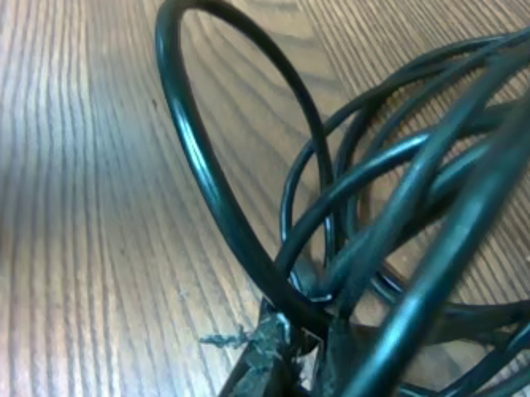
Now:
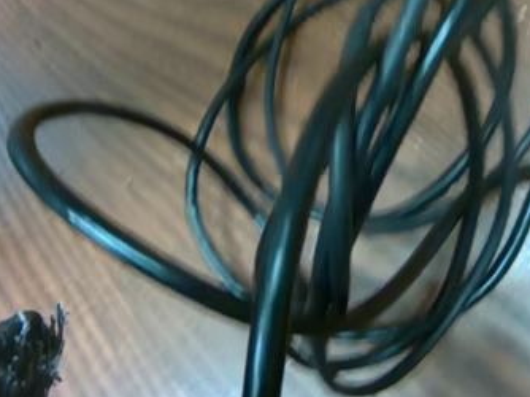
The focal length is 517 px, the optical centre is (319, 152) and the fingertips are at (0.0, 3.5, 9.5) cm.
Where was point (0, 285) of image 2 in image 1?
[14, 345]
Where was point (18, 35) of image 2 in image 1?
[140, 87]
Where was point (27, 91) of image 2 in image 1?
[125, 147]
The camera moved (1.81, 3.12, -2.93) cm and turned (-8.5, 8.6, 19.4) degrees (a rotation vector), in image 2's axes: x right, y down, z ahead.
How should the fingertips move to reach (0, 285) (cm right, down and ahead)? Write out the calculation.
In image 1: (14, 345)
Lens distortion: small
Without the rotation = (14, 345) rotated by (8.5, -8.6, -19.4) degrees = (-2, 381)
Shift in y = 381 - 285 = 96 px
Pixels from centre = 381 - 152 = 229 px
Depth = (focal length * move down - pixels from centre * move ahead) / shift = (517 * 3.12 - 229 * (-2.93)) / 96 = (1613.04 - (-670.97)) / 96 = 2284.01 / 96 = 23.8 cm
Right of the camera ~ -14.9 cm
Down from the camera ~ 6.2 cm
From the fingertips = (right, down, depth) - fingertips = (-14.9, 6.2, 23.8) - (0.0, 3.5, 9.5) = (-14.9, 2.7, 14.3) cm
Is that point where the fingertips would close? no
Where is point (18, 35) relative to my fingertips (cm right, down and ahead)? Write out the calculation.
In image 1: (140, 87)
Lens distortion: small
Without the rotation = (140, 87) rotated by (8.5, -8.6, -19.4) degrees = (17, 85)
Shift in y = 85 - 35 = 50 px
Pixels from centre = 85 - 152 = -67 px
Depth = (focal length * move down - pixels from centre * move ahead) / shift = (517 * 3.12 - (-67) * (-2.93)) / 50 = (1613.04 - 196.31) / 50 = 1416.73 / 50 = 28.3 cm
Right of the camera ~ -16.7 cm
Down from the camera ~ -6.5 cm
From the fingertips = (right, down, depth) - fingertips = (-16.7, -6.5, 28.3) - (0.0, 3.5, 9.5) = (-16.7, -10.0, 18.8) cm
Is that point where the fingertips would close? no
